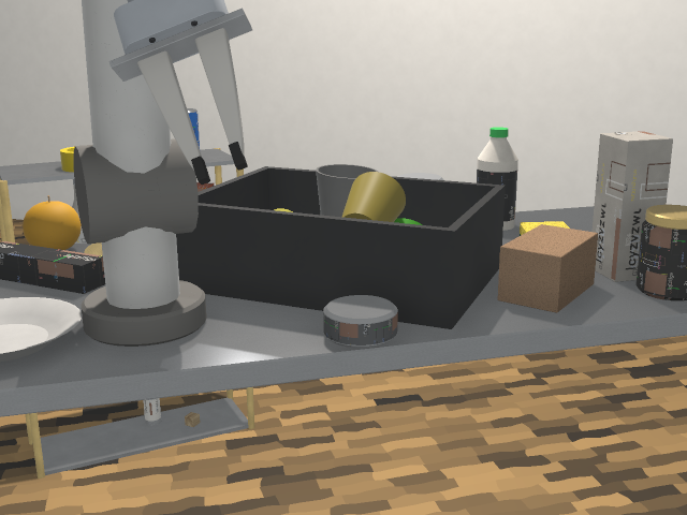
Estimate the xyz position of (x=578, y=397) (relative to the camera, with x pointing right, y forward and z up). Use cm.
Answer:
(74.3, 264.7, -44.4)

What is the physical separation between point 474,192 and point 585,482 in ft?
4.227

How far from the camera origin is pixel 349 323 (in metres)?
0.925

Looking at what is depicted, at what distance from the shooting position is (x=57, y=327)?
3.207 ft

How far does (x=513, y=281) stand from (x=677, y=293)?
0.211 meters

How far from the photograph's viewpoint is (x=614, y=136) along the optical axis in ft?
3.662

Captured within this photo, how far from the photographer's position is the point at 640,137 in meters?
1.107

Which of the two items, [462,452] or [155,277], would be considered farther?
[462,452]

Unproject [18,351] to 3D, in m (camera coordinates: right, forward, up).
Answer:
(-0.340, 0.886, -0.098)

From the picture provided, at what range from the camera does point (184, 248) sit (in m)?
1.103

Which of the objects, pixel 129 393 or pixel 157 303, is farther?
pixel 157 303

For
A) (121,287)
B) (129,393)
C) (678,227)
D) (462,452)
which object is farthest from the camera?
(462,452)

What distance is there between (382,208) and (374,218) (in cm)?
2.3

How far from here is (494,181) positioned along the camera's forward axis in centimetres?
137.5

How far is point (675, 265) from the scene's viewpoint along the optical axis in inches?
41.38

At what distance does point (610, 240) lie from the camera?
3.754 ft

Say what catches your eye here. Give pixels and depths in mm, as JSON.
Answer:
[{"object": "can", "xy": [360, 321], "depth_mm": 924}, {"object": "box", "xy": [627, 196], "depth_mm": 1107}, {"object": "cup", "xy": [375, 197], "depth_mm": 1031}]

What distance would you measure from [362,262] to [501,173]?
45.6 centimetres
